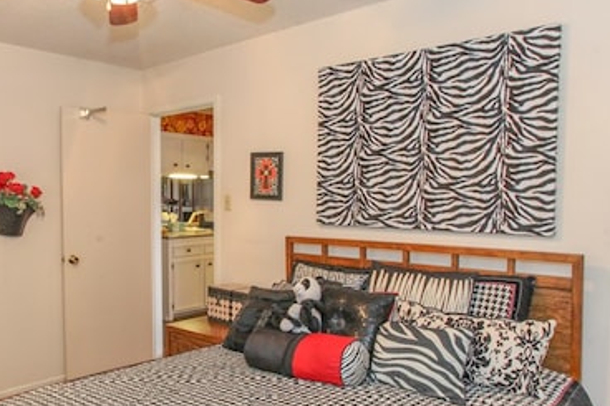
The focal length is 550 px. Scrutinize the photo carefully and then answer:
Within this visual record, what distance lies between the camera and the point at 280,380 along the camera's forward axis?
2313 mm

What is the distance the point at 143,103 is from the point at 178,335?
2131mm

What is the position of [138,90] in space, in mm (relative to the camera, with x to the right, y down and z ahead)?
(-1425, -963, 4570)

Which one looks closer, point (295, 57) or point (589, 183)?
point (589, 183)

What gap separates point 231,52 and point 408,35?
1.35 meters

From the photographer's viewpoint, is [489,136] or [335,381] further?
[489,136]

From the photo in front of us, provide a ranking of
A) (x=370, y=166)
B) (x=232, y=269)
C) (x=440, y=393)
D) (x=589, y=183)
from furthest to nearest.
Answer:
(x=232, y=269)
(x=370, y=166)
(x=589, y=183)
(x=440, y=393)

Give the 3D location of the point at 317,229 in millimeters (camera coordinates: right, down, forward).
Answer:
(65, 170, 3522)

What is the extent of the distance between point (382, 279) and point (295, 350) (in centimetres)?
77

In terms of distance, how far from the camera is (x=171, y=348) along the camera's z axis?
3.48 m

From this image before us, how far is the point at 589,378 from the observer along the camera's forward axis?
2.65m

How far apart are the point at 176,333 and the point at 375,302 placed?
56.9 inches

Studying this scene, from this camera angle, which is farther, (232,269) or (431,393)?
(232,269)

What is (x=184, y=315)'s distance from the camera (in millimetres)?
5889

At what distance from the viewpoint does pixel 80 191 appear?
13.1 ft

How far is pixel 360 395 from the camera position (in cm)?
218

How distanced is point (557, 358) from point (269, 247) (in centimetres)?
181

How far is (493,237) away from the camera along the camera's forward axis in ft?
9.53

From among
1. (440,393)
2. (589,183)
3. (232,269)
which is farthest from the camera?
(232,269)

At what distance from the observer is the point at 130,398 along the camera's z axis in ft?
6.56

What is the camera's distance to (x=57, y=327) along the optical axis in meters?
3.93

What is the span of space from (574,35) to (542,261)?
3.33ft

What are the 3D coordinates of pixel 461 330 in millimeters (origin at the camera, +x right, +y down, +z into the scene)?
(624, 524, 2360)
